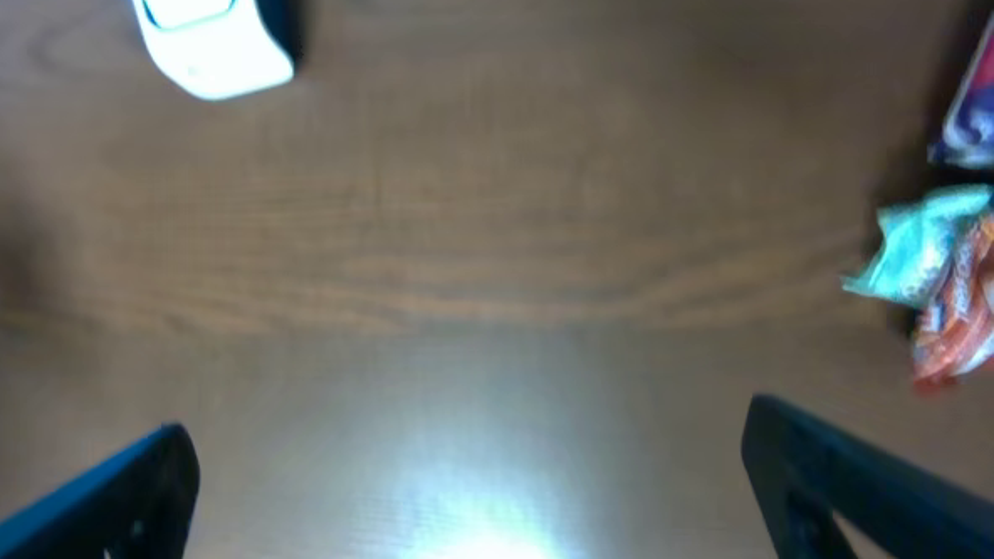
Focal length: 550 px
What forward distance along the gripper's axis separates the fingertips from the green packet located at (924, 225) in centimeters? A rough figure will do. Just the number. 18
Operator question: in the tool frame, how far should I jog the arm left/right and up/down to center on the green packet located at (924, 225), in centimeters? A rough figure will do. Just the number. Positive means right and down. (+23, +3)
